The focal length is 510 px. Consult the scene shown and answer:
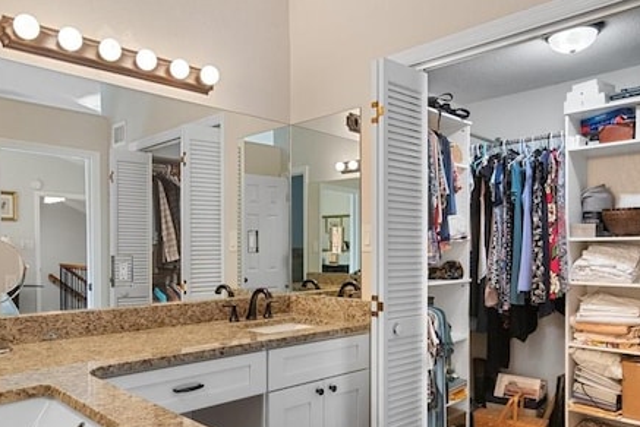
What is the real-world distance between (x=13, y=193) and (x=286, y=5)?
182 centimetres

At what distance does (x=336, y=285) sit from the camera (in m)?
2.69

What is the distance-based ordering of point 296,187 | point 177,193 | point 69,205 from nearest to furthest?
point 69,205, point 177,193, point 296,187

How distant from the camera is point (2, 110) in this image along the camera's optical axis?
1.85 metres

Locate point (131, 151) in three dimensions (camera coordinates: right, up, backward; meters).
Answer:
(-0.83, 0.27, -2.22)

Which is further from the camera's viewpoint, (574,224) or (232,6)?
(574,224)

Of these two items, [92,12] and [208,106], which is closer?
[92,12]

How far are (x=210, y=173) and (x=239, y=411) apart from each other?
1.16 meters

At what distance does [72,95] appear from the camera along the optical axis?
2045 millimetres

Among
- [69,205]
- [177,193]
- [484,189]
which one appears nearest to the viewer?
[69,205]

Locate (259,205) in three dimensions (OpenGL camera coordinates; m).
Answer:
(-0.33, 0.04, -2.77)

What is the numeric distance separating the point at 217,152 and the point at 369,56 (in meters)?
0.89

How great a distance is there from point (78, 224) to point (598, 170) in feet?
10.2

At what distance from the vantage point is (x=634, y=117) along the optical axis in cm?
312

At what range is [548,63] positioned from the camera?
3.31 meters

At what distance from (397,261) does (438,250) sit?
85 cm

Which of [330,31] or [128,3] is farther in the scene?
[330,31]

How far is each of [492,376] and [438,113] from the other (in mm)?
1872

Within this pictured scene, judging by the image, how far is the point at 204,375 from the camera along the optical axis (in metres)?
1.78

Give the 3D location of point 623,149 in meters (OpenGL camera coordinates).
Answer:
(1.85, 0.38, -3.28)

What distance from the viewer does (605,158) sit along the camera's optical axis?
339 centimetres

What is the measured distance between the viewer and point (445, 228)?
3009mm

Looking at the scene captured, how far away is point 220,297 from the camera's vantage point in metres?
2.54
